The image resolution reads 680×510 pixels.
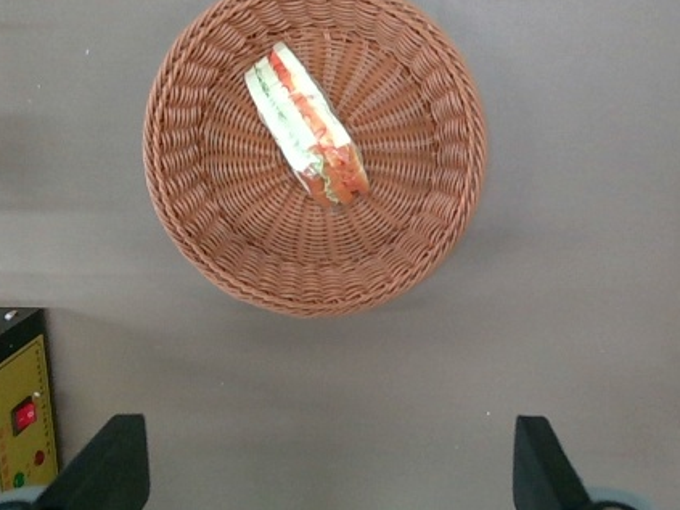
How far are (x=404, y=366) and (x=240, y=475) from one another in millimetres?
212

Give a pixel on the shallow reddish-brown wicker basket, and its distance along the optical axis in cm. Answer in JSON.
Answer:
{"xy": [209, 234], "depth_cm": 57.8}

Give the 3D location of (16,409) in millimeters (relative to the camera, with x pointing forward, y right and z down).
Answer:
(587, -290, 138)

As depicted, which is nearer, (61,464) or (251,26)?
(251,26)

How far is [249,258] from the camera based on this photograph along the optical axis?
1.937 feet

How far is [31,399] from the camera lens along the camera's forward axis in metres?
0.61

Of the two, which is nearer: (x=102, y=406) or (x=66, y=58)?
(x=66, y=58)

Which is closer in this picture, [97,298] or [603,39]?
[603,39]

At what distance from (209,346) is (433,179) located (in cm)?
28.0

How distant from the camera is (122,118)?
59.0 cm

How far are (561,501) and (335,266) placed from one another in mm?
486

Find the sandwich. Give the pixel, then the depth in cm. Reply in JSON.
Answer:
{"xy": [307, 129], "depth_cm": 46.8}

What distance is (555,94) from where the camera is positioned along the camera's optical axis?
0.56m

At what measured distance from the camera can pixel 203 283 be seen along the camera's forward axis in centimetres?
62.6

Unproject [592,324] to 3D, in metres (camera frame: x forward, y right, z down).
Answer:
(0.615, 0.255, 0.069)

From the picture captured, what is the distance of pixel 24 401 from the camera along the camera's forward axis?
1.966 feet

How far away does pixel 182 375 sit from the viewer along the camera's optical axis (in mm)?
652

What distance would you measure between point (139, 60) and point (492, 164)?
342 millimetres

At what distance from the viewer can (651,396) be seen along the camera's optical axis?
0.63 m
